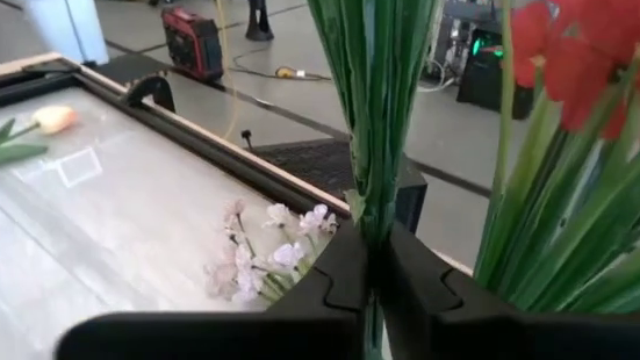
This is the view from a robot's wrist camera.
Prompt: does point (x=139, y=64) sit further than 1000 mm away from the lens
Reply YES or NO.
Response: YES

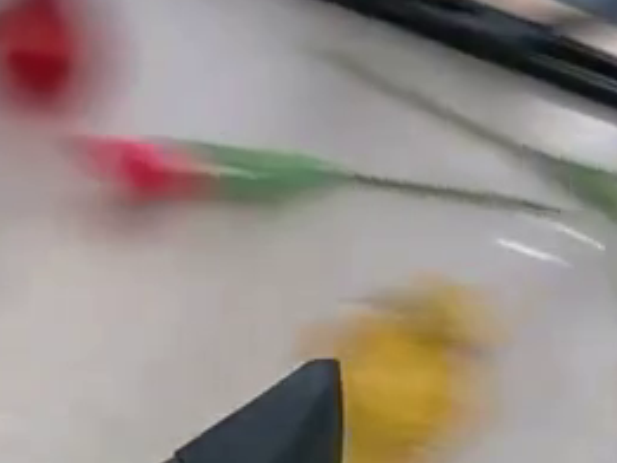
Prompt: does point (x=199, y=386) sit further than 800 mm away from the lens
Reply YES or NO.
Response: NO

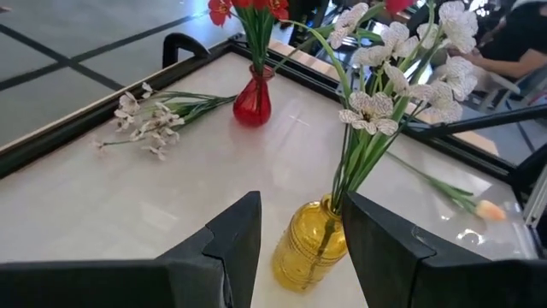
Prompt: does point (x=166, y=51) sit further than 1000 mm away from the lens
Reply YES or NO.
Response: NO

